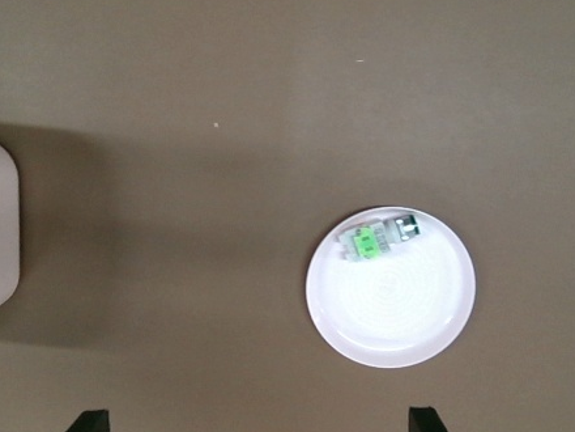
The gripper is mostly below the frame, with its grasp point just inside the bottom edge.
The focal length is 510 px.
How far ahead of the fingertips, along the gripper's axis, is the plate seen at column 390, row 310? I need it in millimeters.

Around 406 millimeters forward.

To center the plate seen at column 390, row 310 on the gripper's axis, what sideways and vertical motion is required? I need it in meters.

The gripper should go 0.125 meters right and 0.076 meters down.

